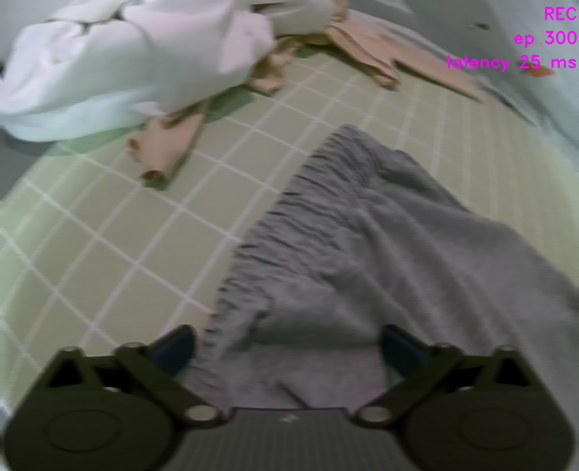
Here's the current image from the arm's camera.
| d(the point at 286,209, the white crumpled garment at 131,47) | 175 millimeters |
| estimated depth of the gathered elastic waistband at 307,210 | 185 millimeters |
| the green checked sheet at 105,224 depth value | 174 millimeters |
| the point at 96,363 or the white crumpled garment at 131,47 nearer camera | the point at 96,363 |
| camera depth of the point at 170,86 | 192 millimeters |
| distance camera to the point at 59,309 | 139 millimeters |
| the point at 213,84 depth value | 211 millimeters |
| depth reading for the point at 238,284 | 152 millimeters |
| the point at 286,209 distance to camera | 185 millimeters |
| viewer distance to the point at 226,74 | 212 millimeters |
